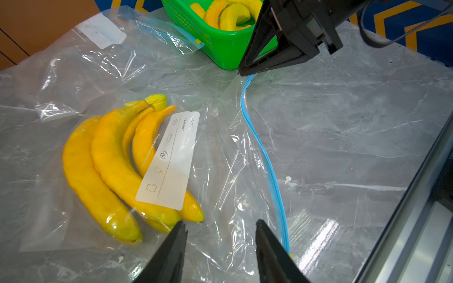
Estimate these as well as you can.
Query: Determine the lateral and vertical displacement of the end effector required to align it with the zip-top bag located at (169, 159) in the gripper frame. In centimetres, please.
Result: Left by 6.9 centimetres; down by 2.9 centimetres
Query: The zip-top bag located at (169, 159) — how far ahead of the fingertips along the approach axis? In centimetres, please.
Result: 11.2 centimetres
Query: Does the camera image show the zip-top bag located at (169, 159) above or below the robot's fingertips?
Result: Above
